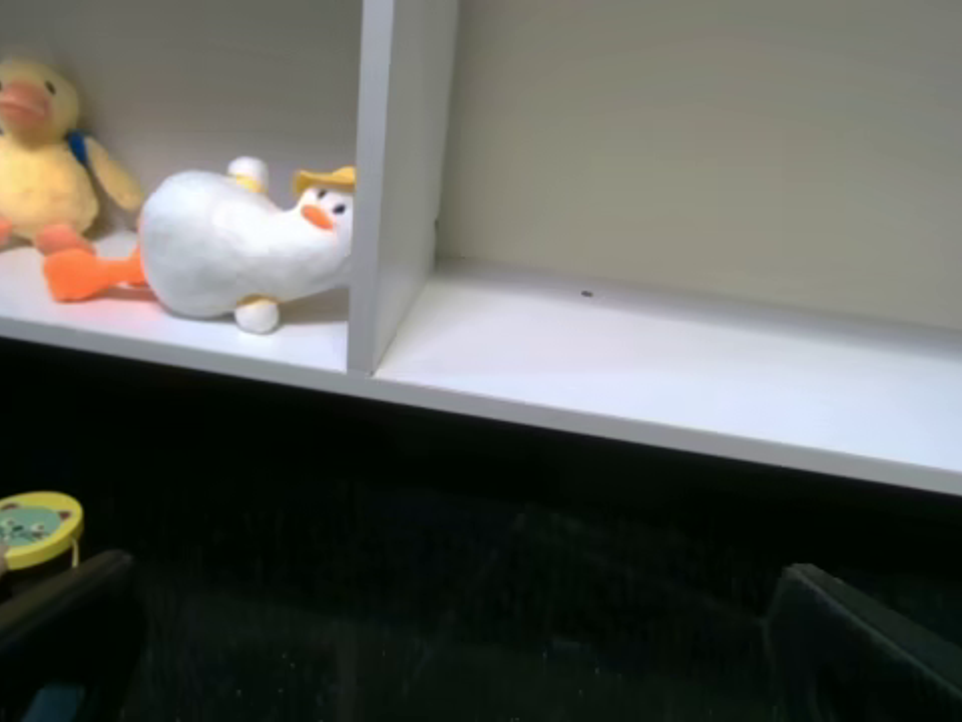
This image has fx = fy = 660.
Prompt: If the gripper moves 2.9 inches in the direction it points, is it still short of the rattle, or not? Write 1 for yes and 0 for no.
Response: 1

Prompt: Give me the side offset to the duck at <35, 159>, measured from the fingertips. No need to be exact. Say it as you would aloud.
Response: ten inches left

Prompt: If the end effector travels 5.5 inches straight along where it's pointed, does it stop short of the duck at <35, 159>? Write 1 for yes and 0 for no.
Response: 1

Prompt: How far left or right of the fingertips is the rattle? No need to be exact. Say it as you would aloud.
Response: eight inches left

